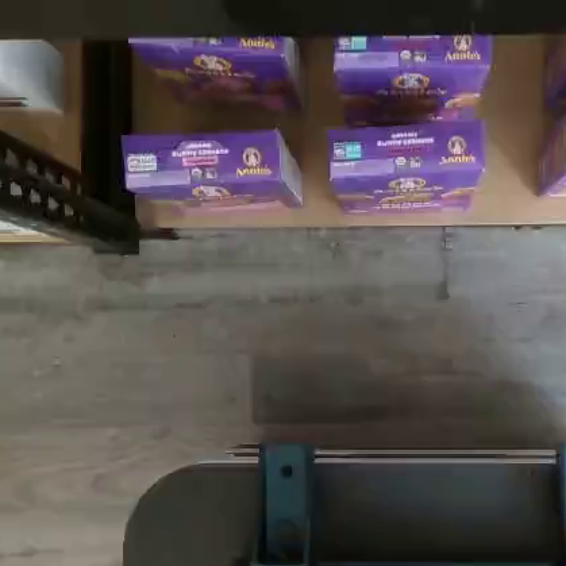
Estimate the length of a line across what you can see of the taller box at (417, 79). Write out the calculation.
True span ≈ 13.7 cm
Edges: (337, 81), (485, 79)
Apparent span = sqrt((485 - 337)^2 + (81 - 79)^2) = 148 px
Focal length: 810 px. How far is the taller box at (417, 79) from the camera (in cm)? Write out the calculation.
Distance from the camera = focal length * true span / apparent span = 810 * 13.7 / 148 = 75.0 cm
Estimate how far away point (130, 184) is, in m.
0.73
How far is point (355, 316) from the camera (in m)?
1.00
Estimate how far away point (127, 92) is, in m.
0.92
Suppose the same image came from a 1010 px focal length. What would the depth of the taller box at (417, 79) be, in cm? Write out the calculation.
Distance from the camera = focal length * true span / apparent span = 1010 * 13.7 / 148 = 93.5 cm
